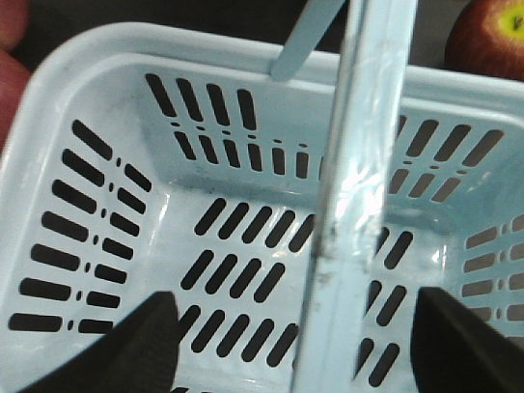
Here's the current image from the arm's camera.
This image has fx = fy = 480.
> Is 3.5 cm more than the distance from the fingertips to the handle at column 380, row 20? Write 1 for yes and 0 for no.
0
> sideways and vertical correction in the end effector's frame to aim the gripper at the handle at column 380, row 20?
Right by 1.9 cm, up by 7.0 cm
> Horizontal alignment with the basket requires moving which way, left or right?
Left
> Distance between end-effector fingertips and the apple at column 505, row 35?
28.7 cm
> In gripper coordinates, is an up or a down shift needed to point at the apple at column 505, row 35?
Up
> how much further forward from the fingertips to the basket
21.7 cm
